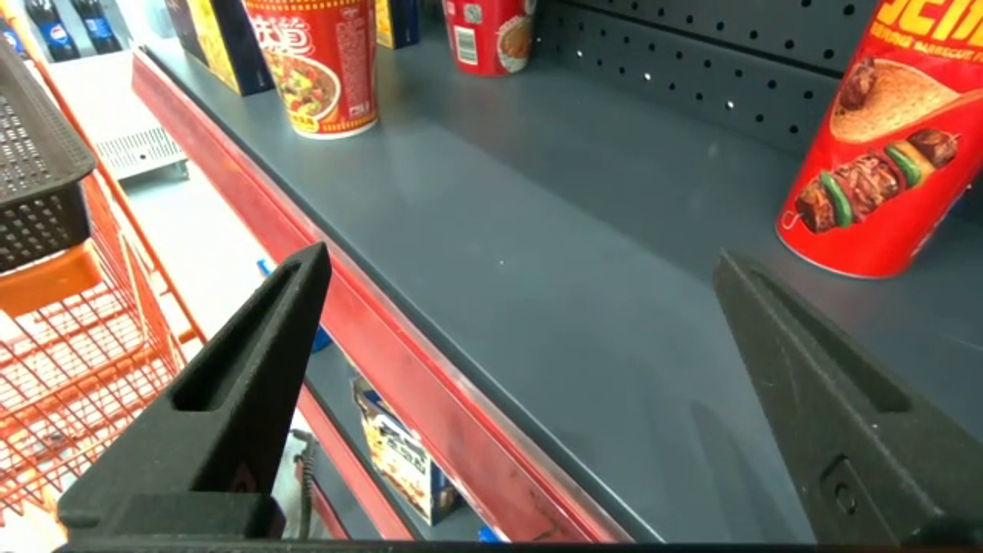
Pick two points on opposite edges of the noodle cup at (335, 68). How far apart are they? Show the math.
Real size ≈ 7.1 cm
Edge pixels: (269, 70), (375, 68)
Apparent size = √((375 − 269)² + (70 − 68)²) = 106 px
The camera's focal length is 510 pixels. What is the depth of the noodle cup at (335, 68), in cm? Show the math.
Depth = focal length × real size ÷ apparent size = 510 × 7.1 ÷ 106 = 34.2 cm
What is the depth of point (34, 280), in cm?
47.9
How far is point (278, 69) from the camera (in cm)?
34.5
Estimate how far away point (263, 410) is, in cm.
8.8
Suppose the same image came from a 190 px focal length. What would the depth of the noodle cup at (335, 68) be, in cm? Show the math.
Depth = focal length × real size ÷ apparent size = 190 × 7.1 ÷ 106 = 12.7 cm
